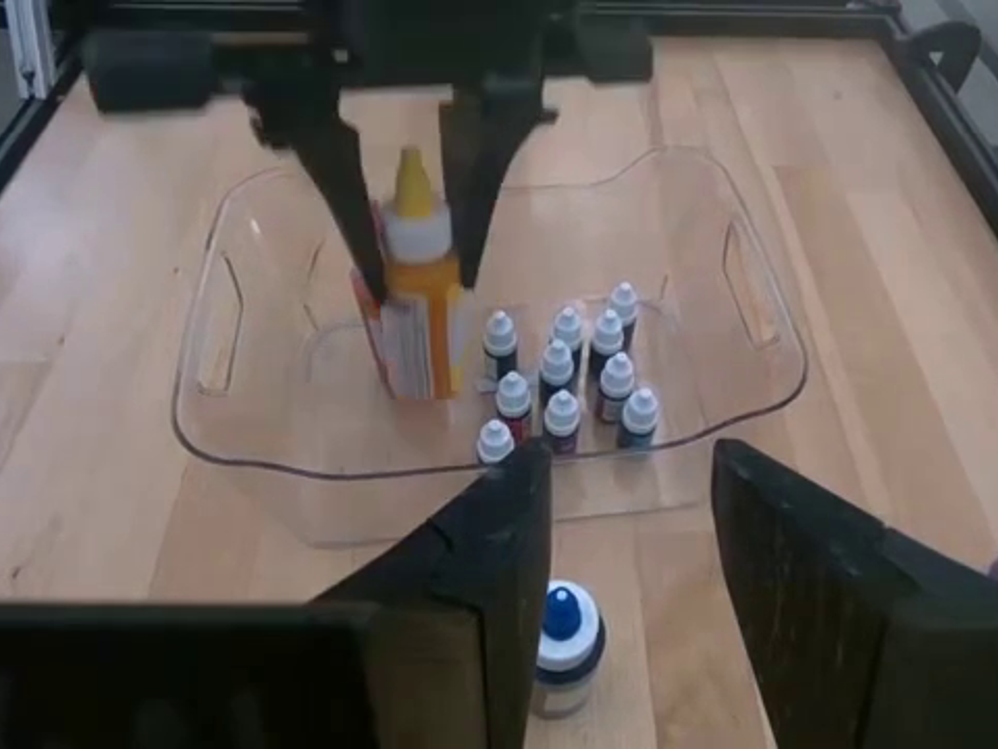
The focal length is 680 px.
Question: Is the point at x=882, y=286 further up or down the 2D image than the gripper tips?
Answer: The point at x=882, y=286 is further up in the 2D image.

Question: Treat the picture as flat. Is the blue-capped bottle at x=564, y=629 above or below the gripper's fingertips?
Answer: The blue-capped bottle at x=564, y=629 appears below the gripper's fingertips in the picture.

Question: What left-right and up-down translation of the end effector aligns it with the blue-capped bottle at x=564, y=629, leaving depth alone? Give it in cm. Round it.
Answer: 1 centimeter left and 11 centimeters down, roughly.

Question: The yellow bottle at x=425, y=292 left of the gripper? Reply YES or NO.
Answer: YES

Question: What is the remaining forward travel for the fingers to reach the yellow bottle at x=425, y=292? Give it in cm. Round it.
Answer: 18 centimeters forward.

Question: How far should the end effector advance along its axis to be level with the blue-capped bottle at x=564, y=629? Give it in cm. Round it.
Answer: Roughly 9 centimeters.

